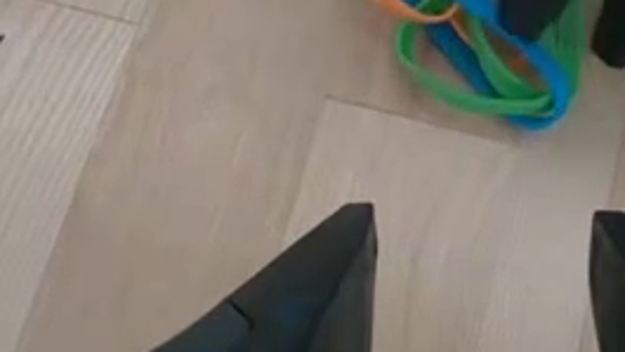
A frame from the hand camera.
camera proximity point (472,291) vs point (616,336): point (616,336)
distance between point (239,88) and point (142,246): 4 centimetres
depth to point (170,244): 17 centimetres
distance camera to point (86,301): 17 centimetres
